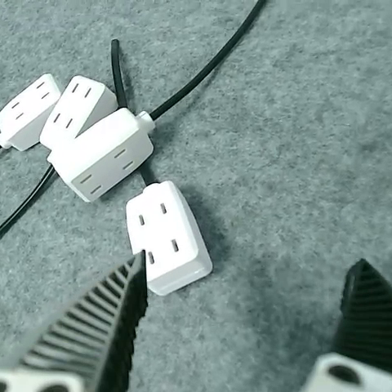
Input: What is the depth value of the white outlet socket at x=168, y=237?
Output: 0.154 meters.
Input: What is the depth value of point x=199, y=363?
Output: 0.152 meters.
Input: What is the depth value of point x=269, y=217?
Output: 0.166 meters.
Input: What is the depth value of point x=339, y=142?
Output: 0.169 meters.
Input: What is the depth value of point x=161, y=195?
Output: 0.165 meters.
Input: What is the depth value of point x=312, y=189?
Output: 0.165 meters.
